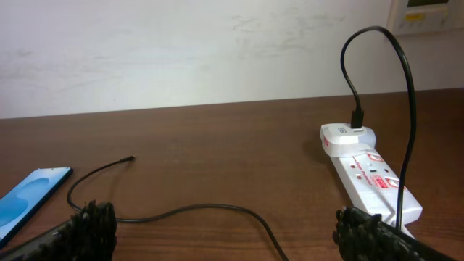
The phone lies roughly 42 centimetres from the fingertips.
